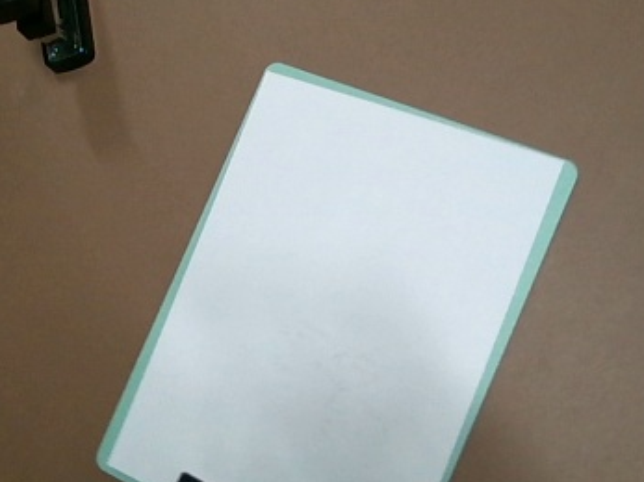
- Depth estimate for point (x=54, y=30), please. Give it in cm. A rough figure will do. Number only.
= 52
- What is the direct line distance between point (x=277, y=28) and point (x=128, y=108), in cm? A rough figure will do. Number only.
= 12
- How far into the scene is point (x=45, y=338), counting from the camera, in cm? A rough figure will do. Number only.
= 52
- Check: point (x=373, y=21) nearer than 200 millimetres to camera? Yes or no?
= no
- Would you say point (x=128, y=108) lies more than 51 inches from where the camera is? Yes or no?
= no
